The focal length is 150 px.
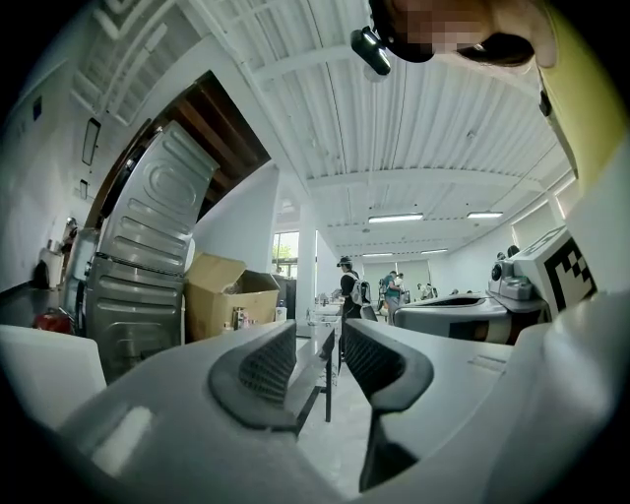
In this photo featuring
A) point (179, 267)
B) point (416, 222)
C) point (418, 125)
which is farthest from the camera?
point (416, 222)

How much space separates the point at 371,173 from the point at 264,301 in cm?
216.0

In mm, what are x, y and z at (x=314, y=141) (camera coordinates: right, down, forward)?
(-34, -1352, 1606)

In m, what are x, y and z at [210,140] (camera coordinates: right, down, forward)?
(-1.127, -1.157, 1.149)

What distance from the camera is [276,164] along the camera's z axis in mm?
1874

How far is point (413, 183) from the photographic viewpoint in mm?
2251

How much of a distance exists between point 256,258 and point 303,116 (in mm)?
1655

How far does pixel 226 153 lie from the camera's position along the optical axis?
1.40 meters

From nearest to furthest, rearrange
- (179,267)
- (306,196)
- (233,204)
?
(179,267) < (233,204) < (306,196)

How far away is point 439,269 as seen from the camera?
4.60 meters

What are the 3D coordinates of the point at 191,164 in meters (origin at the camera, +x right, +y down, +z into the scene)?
(-0.785, -0.532, 0.686)

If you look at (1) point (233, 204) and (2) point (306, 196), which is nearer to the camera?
(1) point (233, 204)

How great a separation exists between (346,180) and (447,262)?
5.32 m

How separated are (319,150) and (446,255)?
233.05 inches

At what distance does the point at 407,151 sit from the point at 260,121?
1.87m

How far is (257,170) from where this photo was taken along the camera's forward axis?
72.44 inches

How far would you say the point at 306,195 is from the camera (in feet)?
7.78

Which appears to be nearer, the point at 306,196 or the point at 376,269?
the point at 306,196

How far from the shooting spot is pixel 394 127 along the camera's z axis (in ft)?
4.44

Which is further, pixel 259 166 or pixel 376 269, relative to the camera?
pixel 376 269

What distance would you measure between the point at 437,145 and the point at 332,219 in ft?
8.71

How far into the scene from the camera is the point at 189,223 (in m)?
0.72

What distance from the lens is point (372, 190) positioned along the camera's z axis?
2.55 metres
